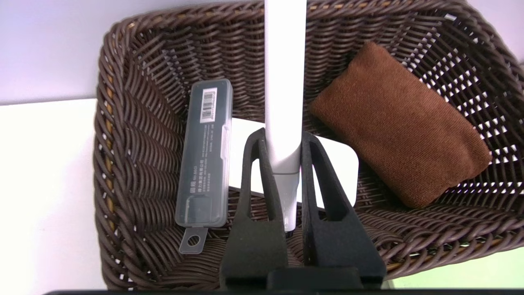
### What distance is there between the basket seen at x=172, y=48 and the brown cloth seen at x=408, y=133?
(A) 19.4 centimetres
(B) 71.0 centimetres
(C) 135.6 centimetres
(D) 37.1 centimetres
(A)

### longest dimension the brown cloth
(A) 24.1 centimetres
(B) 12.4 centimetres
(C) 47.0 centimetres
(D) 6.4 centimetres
(B)

